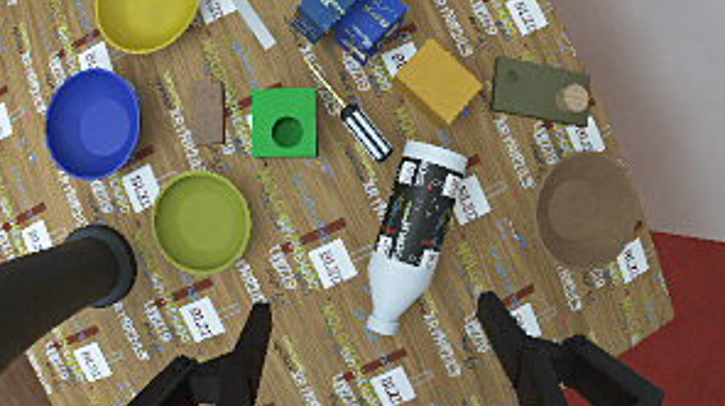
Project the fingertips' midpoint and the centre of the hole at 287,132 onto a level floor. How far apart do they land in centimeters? 11.0 cm
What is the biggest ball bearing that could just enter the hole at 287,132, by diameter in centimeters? 3.0 cm
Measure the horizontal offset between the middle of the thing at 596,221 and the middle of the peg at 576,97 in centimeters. 11.6 cm
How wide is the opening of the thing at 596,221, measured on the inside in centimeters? 11.7 cm
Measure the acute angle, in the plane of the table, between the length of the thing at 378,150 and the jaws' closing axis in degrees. 53°
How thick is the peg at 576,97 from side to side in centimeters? 2.8 cm
